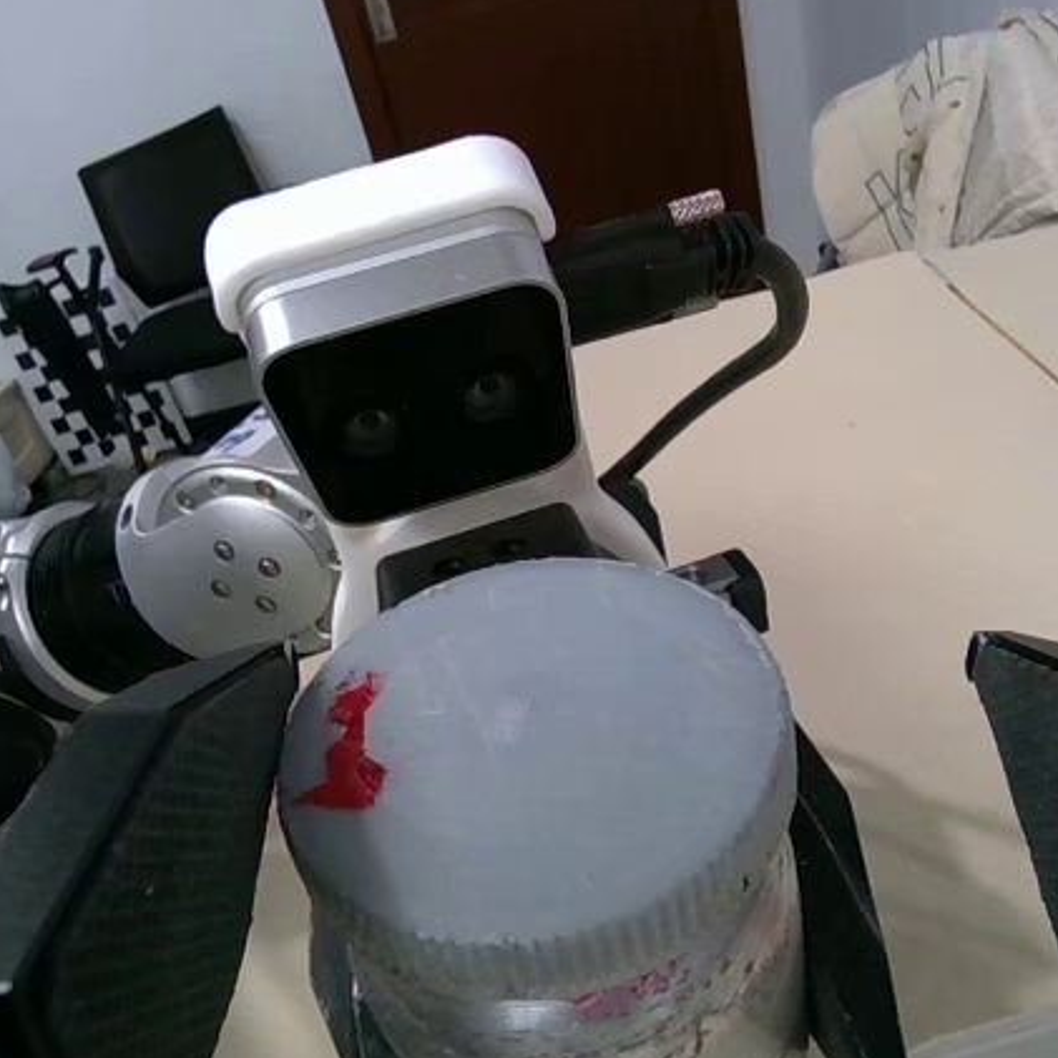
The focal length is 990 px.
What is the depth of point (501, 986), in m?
0.078
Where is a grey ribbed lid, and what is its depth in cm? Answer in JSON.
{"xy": [539, 765], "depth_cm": 8.7}
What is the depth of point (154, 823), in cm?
6.8
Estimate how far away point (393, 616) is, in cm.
10.4
